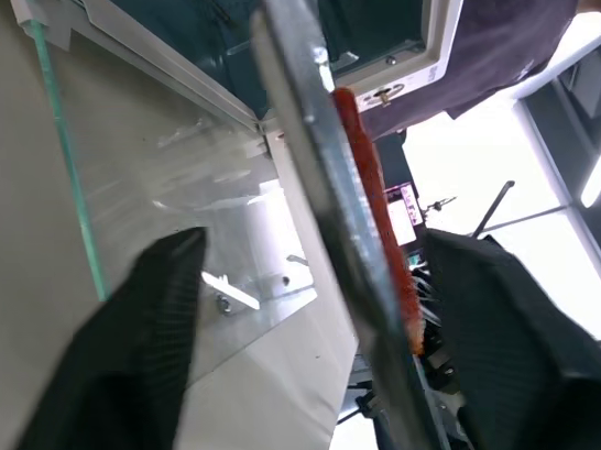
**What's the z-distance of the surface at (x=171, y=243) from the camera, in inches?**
3.6 in

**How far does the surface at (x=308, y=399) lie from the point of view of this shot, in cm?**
32.5 cm

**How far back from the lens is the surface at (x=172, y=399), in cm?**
7.5 cm

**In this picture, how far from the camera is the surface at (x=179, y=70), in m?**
0.264 m

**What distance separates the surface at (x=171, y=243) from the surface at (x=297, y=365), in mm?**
256 mm

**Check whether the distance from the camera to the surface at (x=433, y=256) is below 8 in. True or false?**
true

